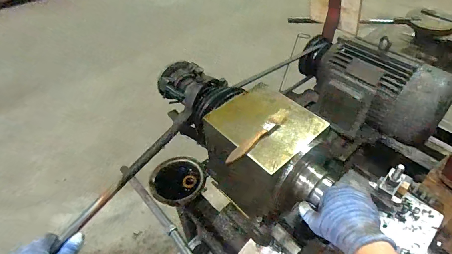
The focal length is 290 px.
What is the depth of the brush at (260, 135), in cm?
48.3
